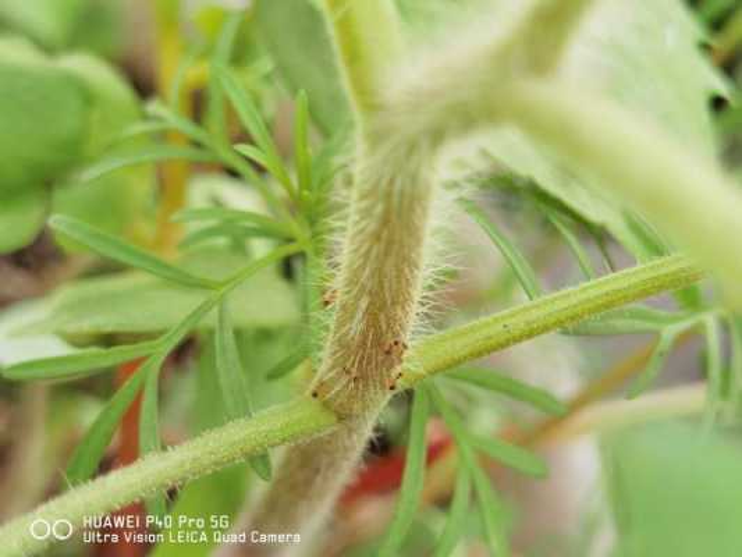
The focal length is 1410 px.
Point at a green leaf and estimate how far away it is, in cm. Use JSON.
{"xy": [164, 301], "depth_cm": 19.6}
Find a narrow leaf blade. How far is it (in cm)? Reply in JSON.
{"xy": [235, 383], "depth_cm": 17.5}
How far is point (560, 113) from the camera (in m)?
0.11
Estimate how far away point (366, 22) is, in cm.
14.1
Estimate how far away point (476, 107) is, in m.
0.12
